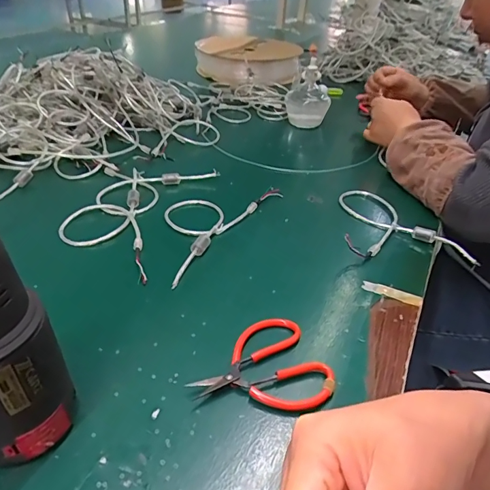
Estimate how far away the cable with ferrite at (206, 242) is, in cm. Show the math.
Endpoints: (171, 287), (281, 194)
Real size ~ 19.1 cm
Apparent size = sqrt((281 - 171)**2 + (287 - 194)**2) = 144 px
Focal length ~ 400 px
Distance from the camera = focal length * real size / apparent size = 400 * 19.1 / 144 = 53.1 cm
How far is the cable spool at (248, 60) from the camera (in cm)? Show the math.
Endpoints: (194, 54), (302, 54)
Real size ~ 28.6 cm
Apparent size = 302 - 194 = 108 px
Distance from the camera = focal length * real size / apparent size = 400 * 28.6 / 108 = 105.9 cm
